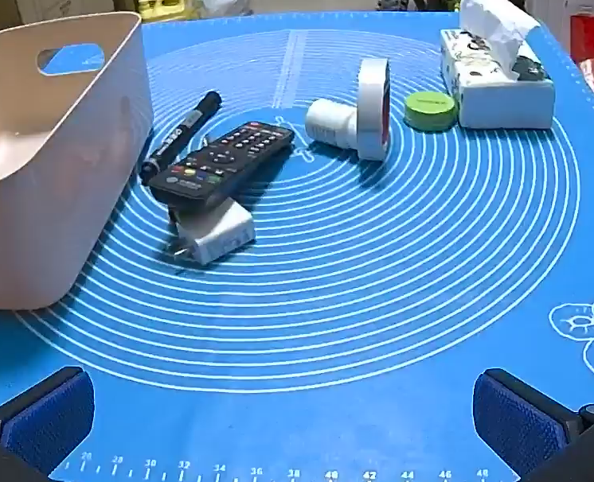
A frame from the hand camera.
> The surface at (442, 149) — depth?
Roughly 50.3 centimeters.
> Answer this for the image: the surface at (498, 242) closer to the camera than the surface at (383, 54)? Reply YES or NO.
YES.
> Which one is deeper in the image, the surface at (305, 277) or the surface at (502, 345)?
The surface at (305, 277).
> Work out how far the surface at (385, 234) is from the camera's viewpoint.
Roughly 42.6 centimeters.
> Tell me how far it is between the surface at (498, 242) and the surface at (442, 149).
Roughly 12.6 centimeters.
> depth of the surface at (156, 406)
Roughly 32.8 centimeters.
